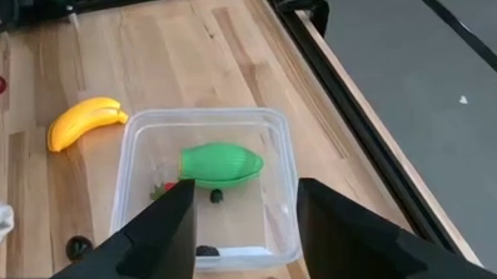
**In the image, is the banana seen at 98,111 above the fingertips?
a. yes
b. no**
a

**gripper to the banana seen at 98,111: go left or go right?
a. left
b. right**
a

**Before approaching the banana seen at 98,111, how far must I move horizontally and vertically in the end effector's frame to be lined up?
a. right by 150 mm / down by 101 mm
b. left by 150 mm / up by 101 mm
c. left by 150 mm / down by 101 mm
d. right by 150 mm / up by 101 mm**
c

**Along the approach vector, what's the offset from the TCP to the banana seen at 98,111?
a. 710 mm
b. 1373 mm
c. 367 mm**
c

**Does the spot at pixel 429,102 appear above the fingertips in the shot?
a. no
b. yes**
b

